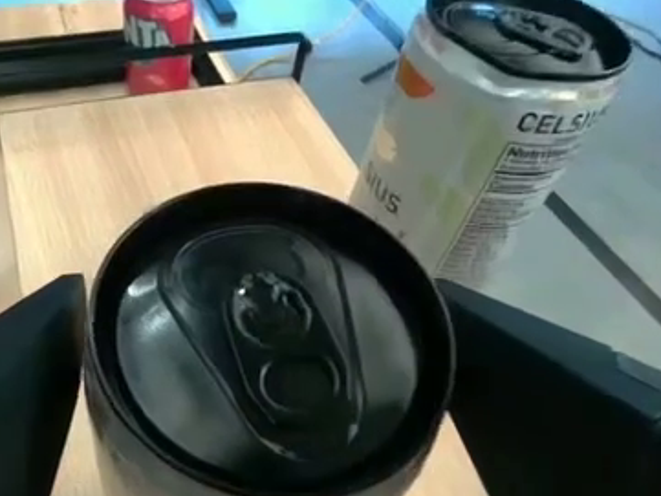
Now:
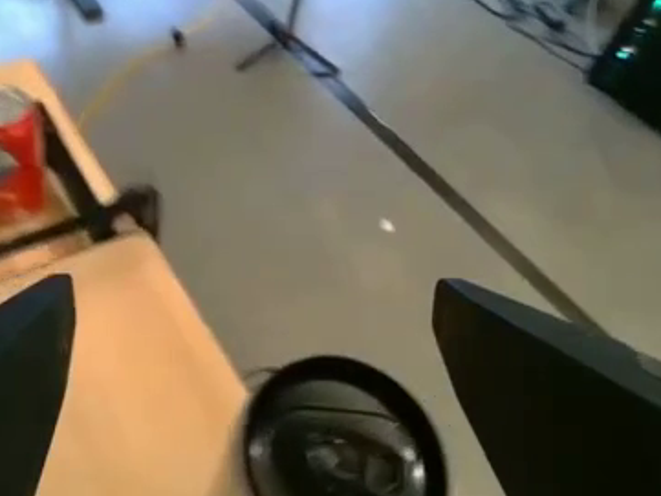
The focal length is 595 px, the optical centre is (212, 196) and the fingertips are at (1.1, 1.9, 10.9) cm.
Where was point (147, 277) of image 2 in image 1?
[287, 106]
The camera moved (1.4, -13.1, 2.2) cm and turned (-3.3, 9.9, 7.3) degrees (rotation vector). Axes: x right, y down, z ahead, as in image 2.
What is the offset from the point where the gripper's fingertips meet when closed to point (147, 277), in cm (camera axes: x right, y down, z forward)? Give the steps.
Same point in image 1: (287, 106)
Lens distortion: small
Corrected for the turn = (287, 106) rotated by (3.3, -9.9, -7.3) degrees = (170, 69)
Shift in y = 69 − 277 = -208 px
Pixels from centre = 69 − 196 = -127 px
Depth = (focal length × move down − pixels from centre × move ahead) ÷ shift = (595 × (-13.1) − (-127) × 2.2) ÷ (-208) = (-7794.5 − (-279.4)) ÷ (-208) = -7515.1 ÷ (-208) = 36.1 cm
Right of the camera = (x − centre x) × depth ÷ focal length = (147 − 212) × 36.1 ÷ 595 = -3.9 cm
Down from the camera = (y − centre y) × depth ÷ focal length = (277 − 196) × 36.1 ÷ 595 = 4.9 cm
Offset = (right, down, depth) − fingertips = (-3.9, 4.9, 36.1) − (1.1, 1.9, 10.9) = (-5.0, 3.0, 25.2) cm
Would the fingertips close on that exact spot? no
